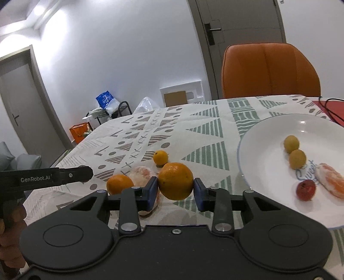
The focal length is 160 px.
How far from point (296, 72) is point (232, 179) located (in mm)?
661

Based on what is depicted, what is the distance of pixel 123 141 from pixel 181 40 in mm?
1430

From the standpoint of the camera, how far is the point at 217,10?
1.103m

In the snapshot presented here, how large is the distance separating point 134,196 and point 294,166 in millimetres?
195

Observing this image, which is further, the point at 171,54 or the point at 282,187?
the point at 171,54

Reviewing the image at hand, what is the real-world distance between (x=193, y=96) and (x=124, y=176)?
5.106 feet

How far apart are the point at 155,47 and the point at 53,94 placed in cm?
192.1

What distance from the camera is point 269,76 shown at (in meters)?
0.582

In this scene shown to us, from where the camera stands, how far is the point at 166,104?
173.4cm

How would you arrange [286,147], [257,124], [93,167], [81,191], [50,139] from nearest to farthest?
[286,147] → [257,124] → [81,191] → [93,167] → [50,139]

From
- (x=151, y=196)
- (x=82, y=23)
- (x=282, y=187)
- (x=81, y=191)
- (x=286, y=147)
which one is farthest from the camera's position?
(x=82, y=23)

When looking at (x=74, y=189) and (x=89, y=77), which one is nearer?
(x=74, y=189)

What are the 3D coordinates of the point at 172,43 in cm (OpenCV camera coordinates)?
(-4.2, -99.7, 140.6)

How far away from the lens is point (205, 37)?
1.294m

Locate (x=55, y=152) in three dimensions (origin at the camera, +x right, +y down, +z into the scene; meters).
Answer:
(-2.050, 0.169, 2.143)

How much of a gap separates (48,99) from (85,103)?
757 mm

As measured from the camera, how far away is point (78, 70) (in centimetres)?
176.5

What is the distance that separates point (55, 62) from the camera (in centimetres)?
173.2

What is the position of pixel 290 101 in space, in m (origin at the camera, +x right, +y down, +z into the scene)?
(0.295, -0.106, 0.333)

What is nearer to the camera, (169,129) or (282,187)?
(282,187)

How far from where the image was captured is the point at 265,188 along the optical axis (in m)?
0.158

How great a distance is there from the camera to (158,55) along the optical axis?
1506 mm

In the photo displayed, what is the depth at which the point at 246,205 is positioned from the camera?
0.077 m
